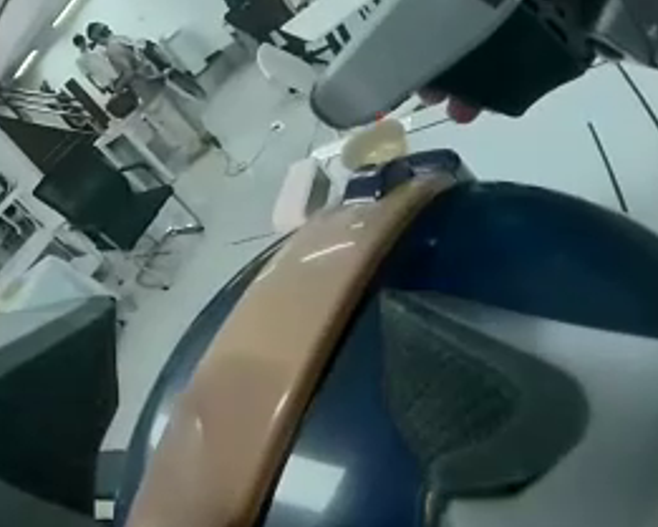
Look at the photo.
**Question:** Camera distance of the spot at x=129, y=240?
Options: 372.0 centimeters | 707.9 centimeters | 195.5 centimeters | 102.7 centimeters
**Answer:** 195.5 centimeters

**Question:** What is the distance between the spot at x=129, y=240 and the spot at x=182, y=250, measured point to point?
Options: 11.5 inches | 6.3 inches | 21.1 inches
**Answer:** 21.1 inches

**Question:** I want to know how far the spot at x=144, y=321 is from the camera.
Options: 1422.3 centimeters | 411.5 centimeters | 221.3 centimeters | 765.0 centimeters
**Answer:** 221.3 centimeters

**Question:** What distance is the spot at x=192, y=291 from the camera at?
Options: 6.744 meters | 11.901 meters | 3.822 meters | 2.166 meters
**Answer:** 2.166 meters

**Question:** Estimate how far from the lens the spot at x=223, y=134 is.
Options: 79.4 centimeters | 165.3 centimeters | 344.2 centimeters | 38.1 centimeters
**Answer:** 344.2 centimeters

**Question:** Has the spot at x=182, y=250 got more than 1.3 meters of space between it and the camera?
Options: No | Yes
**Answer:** Yes

